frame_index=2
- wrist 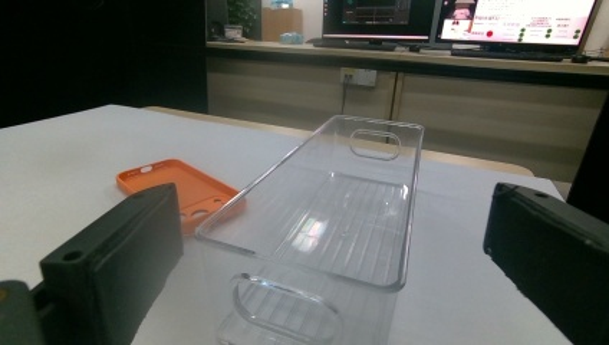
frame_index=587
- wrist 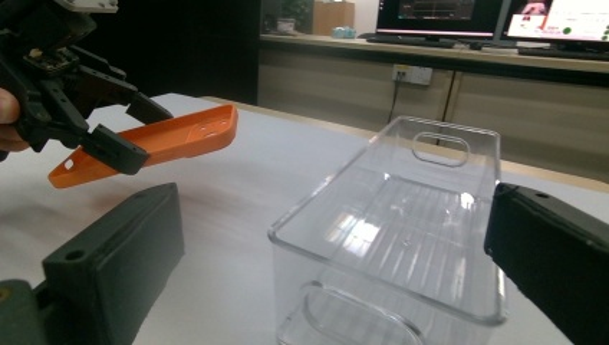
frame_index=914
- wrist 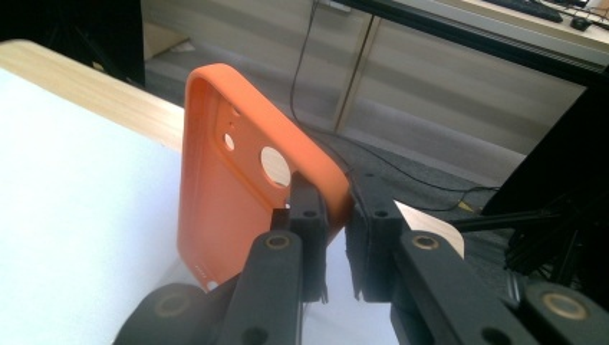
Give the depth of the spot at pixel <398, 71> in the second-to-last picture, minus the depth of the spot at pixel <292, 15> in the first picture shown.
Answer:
-78.4 cm
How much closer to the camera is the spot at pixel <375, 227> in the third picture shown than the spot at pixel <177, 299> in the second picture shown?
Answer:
12.8 cm
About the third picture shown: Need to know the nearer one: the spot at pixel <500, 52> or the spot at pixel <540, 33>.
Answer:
The spot at pixel <500, 52>
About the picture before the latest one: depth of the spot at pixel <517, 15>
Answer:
142.4 cm
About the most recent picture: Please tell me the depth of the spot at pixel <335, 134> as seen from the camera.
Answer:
167.0 cm
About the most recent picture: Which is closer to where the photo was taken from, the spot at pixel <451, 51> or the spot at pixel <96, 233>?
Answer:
The spot at pixel <96, 233>
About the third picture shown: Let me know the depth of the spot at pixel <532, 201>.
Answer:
113.8 cm
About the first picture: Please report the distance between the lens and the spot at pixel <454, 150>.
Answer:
148.8 cm
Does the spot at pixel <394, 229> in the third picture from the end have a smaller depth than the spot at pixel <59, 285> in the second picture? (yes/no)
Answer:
No
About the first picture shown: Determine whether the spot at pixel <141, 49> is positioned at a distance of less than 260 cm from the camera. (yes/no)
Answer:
Yes
